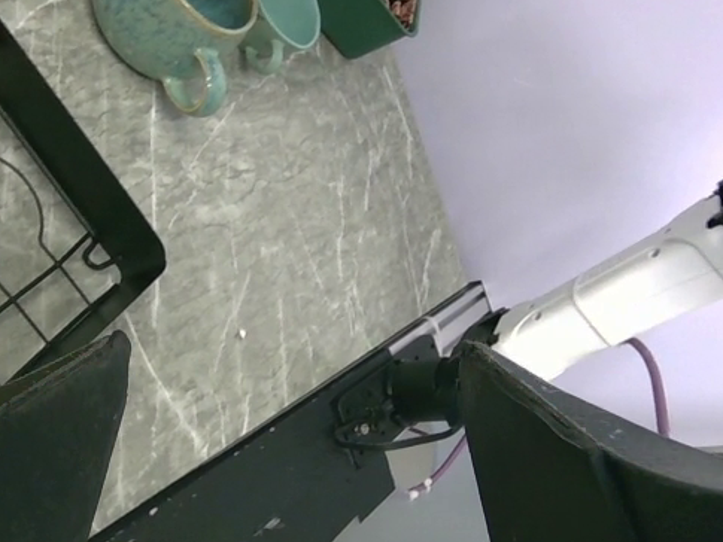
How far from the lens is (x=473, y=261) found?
2.773 ft

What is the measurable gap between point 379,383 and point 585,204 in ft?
1.200

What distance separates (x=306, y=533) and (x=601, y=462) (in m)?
0.440

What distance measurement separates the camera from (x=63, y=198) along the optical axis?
0.344 meters

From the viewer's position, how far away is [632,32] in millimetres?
682

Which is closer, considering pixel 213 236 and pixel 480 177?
pixel 213 236

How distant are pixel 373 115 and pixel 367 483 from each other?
0.423 metres

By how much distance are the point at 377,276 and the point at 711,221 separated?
33.3 cm

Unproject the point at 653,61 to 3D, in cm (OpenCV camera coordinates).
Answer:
(32.5, -23.4, 67.8)

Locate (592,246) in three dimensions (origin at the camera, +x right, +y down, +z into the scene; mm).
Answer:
(290, -31, 758)

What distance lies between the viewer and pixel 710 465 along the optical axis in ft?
0.252

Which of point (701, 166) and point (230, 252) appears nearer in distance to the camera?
point (230, 252)

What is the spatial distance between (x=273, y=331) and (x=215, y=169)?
146 mm

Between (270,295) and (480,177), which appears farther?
(480,177)

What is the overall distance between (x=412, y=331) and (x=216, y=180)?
297mm

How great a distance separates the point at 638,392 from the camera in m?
0.775

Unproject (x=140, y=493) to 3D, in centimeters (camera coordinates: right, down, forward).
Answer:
(-14.3, 14.5, 36.5)

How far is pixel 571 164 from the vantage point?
0.748m

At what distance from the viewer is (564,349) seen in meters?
0.483

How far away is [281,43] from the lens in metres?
0.502

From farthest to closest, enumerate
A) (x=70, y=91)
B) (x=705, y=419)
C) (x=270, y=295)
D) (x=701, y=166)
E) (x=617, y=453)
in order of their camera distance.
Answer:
1. (x=705, y=419)
2. (x=701, y=166)
3. (x=270, y=295)
4. (x=70, y=91)
5. (x=617, y=453)

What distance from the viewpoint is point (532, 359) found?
49.7 centimetres

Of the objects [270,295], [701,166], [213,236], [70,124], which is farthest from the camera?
[701,166]
